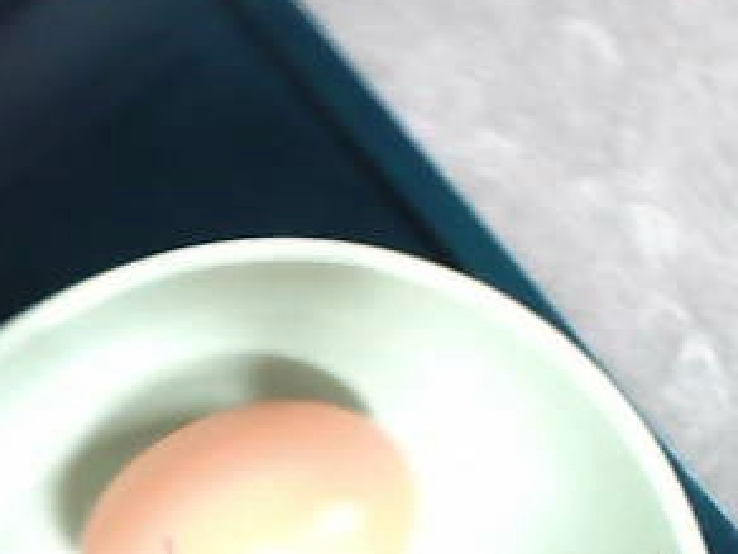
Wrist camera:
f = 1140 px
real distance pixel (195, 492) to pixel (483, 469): 0.054 m.
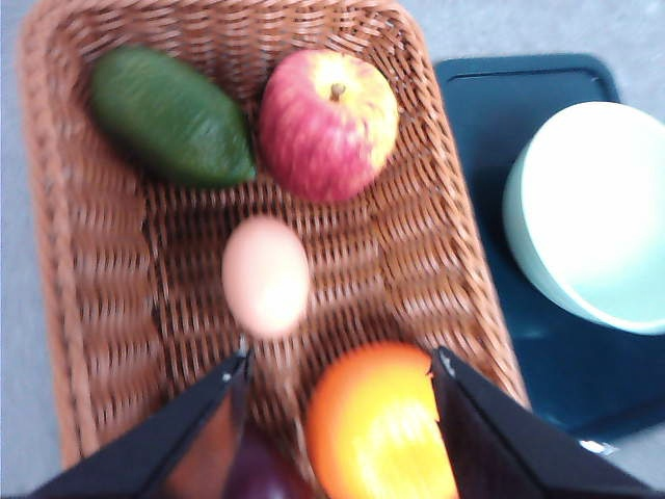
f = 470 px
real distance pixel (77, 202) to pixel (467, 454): 0.187 m.
